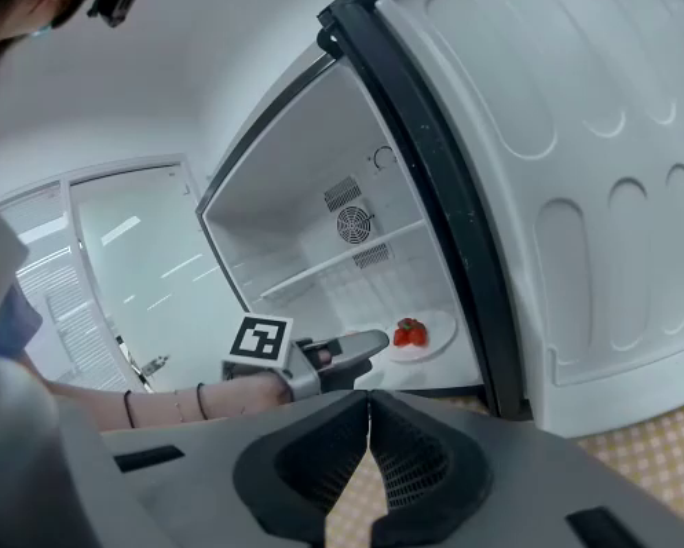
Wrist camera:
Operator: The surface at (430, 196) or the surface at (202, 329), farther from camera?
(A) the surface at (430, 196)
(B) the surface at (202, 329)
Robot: B
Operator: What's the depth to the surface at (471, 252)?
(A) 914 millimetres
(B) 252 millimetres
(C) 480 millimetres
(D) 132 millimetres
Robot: D
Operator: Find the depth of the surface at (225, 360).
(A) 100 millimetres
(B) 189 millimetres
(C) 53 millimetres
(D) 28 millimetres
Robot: B
